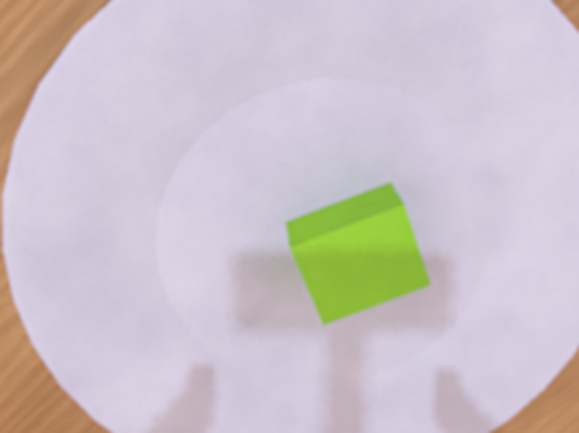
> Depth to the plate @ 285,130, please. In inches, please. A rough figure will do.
8 in.
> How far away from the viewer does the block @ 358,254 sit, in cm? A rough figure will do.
21 cm.
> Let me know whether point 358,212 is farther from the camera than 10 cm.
Yes.
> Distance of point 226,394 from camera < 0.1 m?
No.
